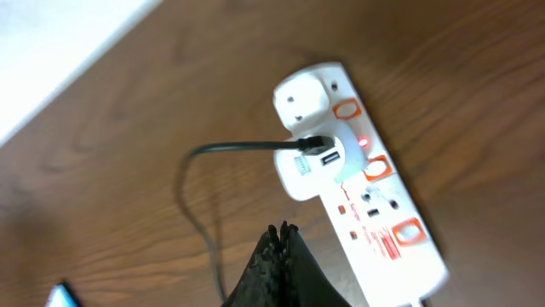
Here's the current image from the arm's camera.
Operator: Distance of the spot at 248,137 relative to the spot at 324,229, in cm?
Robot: 12.4 cm
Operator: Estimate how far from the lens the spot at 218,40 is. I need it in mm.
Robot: 323 mm
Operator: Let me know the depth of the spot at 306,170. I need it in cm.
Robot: 21.1 cm
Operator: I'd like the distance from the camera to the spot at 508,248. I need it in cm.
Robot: 20.4 cm
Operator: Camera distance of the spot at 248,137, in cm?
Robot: 30.2 cm
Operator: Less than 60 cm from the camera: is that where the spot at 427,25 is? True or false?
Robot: true
